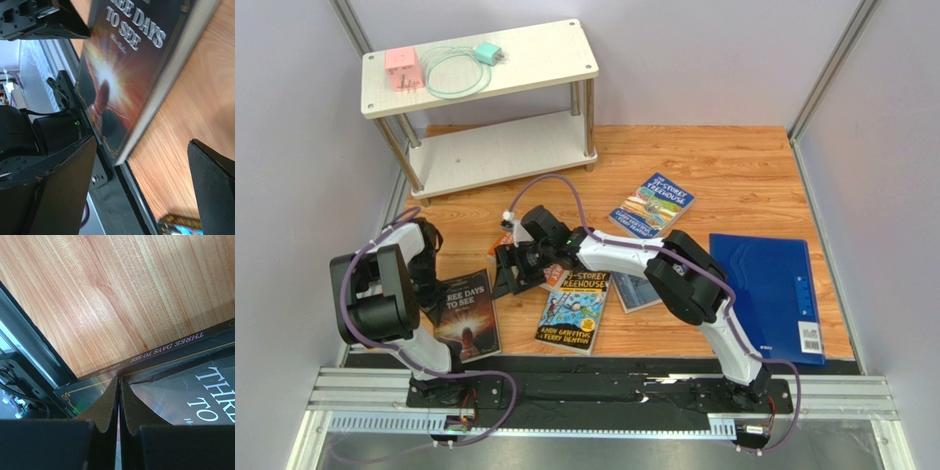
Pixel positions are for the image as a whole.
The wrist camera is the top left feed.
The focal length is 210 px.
(1) The surface at (85,108) — depth?
Solution: 32.5 cm.
(2) For this image, is the surface at (9,167) less than 60 cm away from the camera? Answer yes or no.
Solution: Yes.
(3) Between the surface at (131,20) and the surface at (60,139), which is further from where the shot was taken?
Solution: The surface at (60,139).
(4) Need depth of the surface at (7,149) from the camera.
Solution: 25.9 cm.
